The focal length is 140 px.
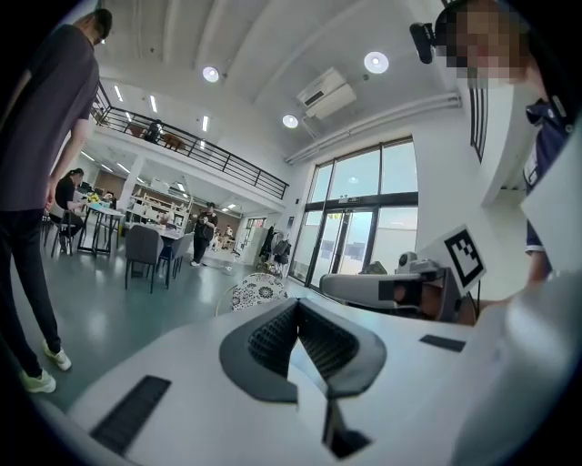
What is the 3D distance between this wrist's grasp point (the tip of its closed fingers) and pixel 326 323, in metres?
0.04

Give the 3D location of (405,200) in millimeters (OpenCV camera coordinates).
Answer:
(2412, -678, 2425)

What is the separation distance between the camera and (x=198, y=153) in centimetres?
352.1

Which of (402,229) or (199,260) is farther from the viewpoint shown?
(199,260)

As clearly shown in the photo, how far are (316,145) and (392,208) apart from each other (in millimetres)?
3122

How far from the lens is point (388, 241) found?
8.534 ft

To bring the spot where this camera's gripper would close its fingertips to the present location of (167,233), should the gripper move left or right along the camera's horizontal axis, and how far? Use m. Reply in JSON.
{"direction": "left", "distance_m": 1.793}

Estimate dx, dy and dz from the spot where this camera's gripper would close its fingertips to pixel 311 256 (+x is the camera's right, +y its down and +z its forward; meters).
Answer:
(0.549, 0.656, 3.880)

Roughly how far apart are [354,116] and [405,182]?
8.655ft

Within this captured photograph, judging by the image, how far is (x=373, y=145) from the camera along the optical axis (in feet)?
10.50

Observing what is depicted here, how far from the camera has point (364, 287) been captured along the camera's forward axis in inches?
5.03

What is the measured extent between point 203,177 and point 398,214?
5.26 metres

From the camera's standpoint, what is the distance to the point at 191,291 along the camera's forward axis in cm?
163.5

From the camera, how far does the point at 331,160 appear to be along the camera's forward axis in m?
4.29

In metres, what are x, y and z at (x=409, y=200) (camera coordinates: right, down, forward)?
(2.472, -0.668, 2.348)

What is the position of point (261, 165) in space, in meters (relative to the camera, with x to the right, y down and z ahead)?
(-1.145, -2.470, 4.694)

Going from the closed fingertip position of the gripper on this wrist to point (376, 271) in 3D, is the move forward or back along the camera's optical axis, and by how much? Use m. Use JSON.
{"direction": "forward", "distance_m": 1.957}

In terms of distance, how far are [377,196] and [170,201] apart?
5838mm

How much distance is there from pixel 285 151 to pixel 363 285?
5957mm

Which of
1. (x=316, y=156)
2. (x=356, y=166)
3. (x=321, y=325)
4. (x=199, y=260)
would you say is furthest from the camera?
(x=316, y=156)

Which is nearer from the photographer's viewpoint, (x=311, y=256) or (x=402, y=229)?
(x=402, y=229)

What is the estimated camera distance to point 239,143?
4140mm

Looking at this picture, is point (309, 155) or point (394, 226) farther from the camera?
point (309, 155)

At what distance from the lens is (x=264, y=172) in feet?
15.53

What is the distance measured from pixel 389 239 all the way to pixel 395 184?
1316 millimetres

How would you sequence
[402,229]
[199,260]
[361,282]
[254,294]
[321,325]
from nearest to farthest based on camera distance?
[321,325] → [361,282] → [254,294] → [402,229] → [199,260]

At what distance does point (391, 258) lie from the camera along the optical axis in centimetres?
246.4
